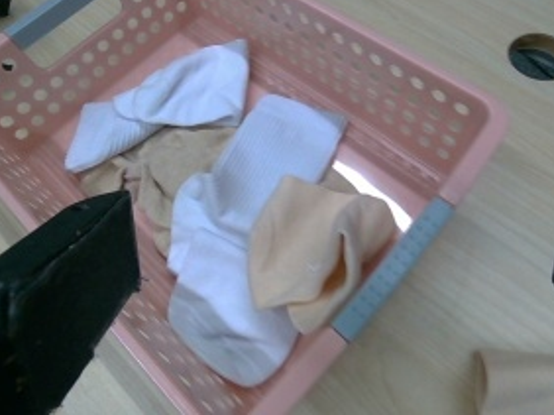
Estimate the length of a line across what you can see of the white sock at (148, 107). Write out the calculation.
Physical span ~ 13.6 cm
Opposite edges: (76, 129), (246, 79)
Span in the image = sqrt((246 - 76)**2 + (129 - 79)**2) = 177 px
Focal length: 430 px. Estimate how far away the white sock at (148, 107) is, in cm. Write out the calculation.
Depth = focal length * physical span / span in the image = 430 * 13.6 / 177 = 33.0 cm
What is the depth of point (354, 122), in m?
0.320
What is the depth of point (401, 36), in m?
0.359
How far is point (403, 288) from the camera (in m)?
0.267
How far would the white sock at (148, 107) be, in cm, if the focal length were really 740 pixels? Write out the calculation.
Depth = focal length * physical span / span in the image = 740 * 13.6 / 177 = 56.9 cm
